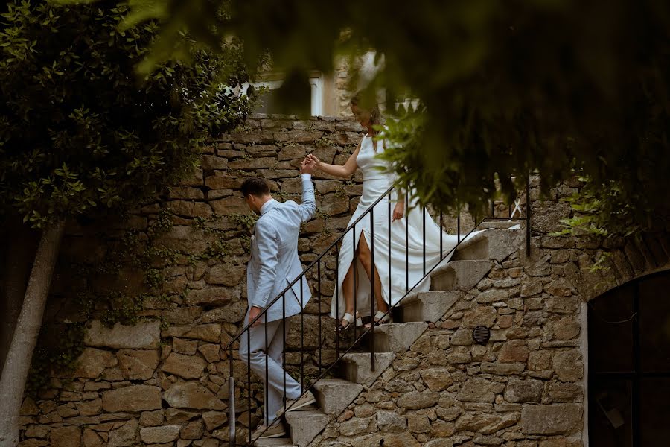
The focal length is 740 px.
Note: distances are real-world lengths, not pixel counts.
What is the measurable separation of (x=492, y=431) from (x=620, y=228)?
1512 mm

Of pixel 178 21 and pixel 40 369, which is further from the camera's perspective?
pixel 40 369

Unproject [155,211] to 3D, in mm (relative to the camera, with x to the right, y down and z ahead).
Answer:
(-1406, -90, 5789)

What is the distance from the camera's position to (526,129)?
2.15 meters

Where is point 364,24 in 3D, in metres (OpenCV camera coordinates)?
(0.05, -0.34, 1.25)

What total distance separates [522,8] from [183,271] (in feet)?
16.2

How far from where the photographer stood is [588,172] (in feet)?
9.28

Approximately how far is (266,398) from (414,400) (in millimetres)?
943

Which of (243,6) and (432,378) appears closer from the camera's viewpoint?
(243,6)

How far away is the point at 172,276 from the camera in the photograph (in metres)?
5.75

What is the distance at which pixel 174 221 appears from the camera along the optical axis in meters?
5.81

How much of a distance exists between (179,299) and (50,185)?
1540mm

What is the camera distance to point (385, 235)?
5145mm

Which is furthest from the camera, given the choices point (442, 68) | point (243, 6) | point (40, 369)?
point (40, 369)

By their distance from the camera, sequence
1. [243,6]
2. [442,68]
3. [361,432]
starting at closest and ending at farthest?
[442,68] → [243,6] → [361,432]

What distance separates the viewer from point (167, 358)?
5656 millimetres

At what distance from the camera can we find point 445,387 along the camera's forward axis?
184 inches

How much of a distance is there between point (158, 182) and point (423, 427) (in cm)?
237

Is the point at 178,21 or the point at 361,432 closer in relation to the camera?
the point at 178,21

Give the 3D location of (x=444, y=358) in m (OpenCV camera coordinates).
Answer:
(0.69, 0.85, 4.67)

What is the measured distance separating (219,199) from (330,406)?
2.11m

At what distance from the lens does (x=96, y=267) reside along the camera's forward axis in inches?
222

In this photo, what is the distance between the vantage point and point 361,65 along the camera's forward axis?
1.56 m
